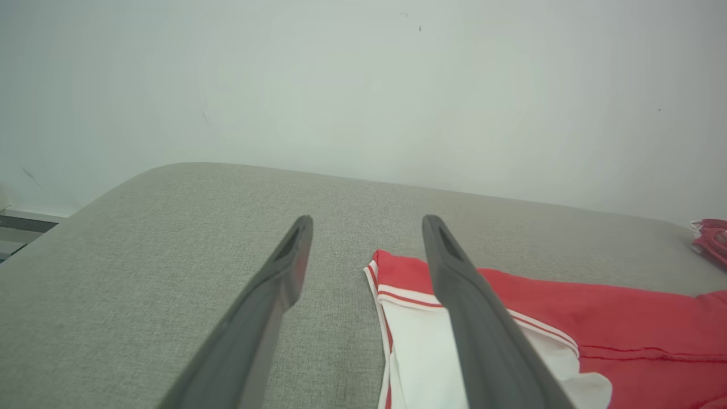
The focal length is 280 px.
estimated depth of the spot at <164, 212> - 31.5cm.
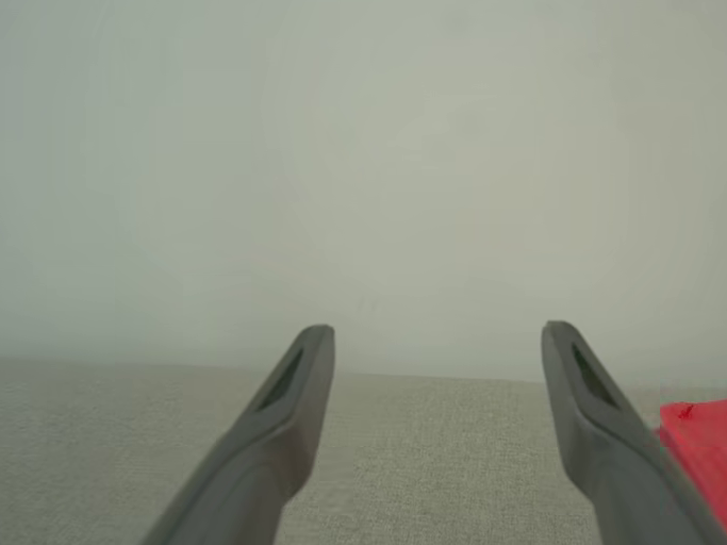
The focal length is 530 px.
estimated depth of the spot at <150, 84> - 56.4cm.
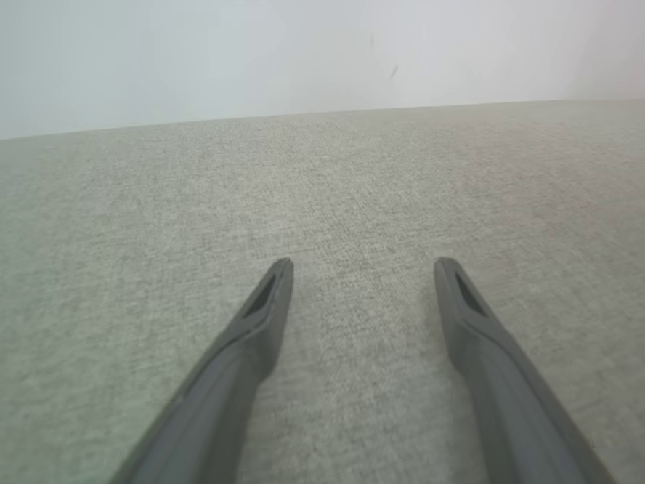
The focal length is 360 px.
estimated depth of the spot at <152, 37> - 39.2cm.
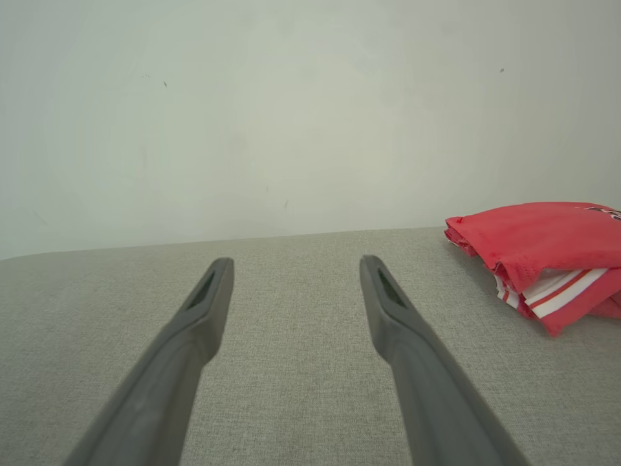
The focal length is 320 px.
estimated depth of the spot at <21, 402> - 23.0cm.
